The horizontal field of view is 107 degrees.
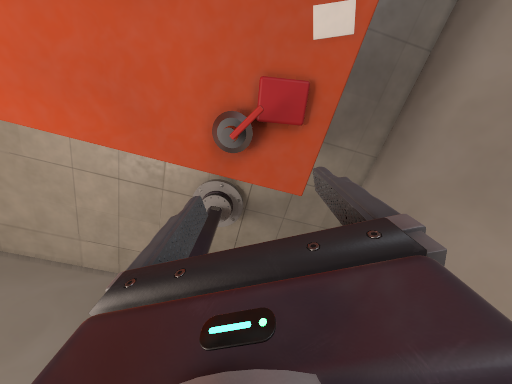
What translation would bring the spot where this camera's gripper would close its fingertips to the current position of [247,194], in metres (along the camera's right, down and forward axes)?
(-0.062, 0.017, 1.156)

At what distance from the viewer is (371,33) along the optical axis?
99.9 centimetres

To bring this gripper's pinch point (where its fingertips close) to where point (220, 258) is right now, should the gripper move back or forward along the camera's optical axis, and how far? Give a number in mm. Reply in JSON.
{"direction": "back", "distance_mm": 113}

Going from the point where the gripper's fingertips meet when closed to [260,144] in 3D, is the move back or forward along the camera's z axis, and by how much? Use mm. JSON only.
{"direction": "forward", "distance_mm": 322}

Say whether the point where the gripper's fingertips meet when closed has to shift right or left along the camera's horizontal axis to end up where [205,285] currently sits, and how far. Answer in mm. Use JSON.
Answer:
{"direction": "left", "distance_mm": 18}

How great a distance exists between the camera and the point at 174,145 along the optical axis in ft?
1.66

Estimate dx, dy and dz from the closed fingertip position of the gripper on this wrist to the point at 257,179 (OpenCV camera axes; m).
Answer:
(0.003, -0.037, 0.359)

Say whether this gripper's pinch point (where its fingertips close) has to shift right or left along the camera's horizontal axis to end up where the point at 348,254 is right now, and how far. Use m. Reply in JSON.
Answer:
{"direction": "right", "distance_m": 0.027}

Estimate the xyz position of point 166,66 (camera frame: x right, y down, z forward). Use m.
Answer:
(-0.209, -0.294, 0.440)

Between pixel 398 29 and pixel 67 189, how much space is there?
2267 millimetres

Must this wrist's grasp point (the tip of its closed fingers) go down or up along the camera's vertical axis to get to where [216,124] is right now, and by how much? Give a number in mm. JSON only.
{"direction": "up", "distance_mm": 162}

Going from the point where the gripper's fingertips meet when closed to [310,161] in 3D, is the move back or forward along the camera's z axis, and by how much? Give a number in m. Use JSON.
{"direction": "forward", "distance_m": 0.340}

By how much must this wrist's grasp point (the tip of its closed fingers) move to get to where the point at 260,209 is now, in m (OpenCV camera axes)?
(0.032, 0.128, 1.202)

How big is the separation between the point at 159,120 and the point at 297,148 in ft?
1.21

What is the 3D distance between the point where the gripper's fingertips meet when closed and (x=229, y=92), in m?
0.37

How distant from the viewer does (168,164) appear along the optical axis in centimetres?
125.8

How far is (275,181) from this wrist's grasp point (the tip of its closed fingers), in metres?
0.37

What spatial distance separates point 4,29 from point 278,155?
26.53 inches

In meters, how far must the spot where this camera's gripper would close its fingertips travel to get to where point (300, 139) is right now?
0.37

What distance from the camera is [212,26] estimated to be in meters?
0.41
